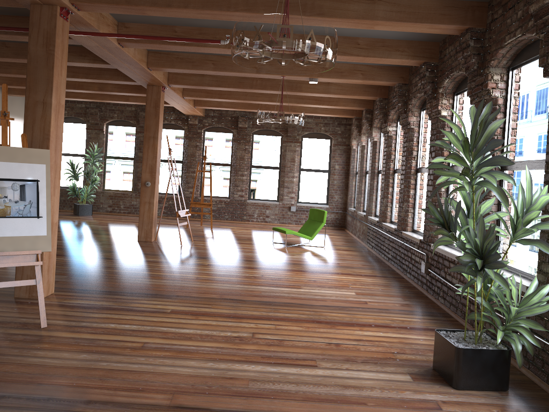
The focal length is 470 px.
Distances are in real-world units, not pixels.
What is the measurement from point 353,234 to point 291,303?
7.48 meters

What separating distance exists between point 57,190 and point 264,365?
3.07m

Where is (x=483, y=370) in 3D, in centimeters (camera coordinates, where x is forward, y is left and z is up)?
(342, -150, -135)

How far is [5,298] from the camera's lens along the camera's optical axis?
16.2ft

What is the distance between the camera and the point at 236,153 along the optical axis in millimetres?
14191

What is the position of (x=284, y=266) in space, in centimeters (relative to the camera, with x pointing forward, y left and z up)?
(774, -17, -134)

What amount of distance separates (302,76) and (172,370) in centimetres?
554

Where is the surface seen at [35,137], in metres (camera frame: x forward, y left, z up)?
(4.96, 2.50, 0.48)

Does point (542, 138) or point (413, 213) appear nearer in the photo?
point (542, 138)

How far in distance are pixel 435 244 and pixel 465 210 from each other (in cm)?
62

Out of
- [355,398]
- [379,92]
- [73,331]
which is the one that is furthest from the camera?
[379,92]

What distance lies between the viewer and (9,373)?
3222 mm

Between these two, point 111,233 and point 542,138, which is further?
point 111,233

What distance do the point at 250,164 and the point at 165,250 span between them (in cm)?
618

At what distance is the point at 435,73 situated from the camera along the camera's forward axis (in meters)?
6.40

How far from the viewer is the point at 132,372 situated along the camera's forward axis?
337 centimetres

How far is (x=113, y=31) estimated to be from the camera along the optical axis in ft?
20.6

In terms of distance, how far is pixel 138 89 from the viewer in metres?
10.8

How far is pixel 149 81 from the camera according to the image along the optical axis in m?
8.98

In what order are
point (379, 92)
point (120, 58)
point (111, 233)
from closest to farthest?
point (120, 58) < point (379, 92) < point (111, 233)

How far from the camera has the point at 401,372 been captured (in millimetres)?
3675

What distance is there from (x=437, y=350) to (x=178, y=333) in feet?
7.16

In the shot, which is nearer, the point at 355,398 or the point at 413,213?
the point at 355,398
